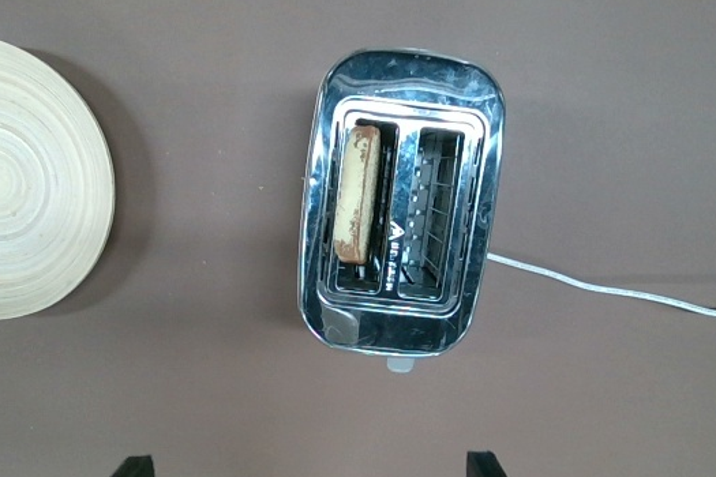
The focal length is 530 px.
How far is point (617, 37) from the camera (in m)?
0.58
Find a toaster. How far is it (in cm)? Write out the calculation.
Position in the image: (408, 121)
Endpoints: (377, 353), (420, 51)
Size in pixels = sqrt((420 - 377)^2 + (353 - 51)^2) = 305 px
Actual size ≈ 24.8 cm
Distance = focal length * actual size / size in pixels = 530 * 24.8 / 305 = 43.1 cm
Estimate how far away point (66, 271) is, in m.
0.59
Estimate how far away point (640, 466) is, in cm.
67.7
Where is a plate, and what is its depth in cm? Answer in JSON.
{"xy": [8, 156], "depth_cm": 58.8}
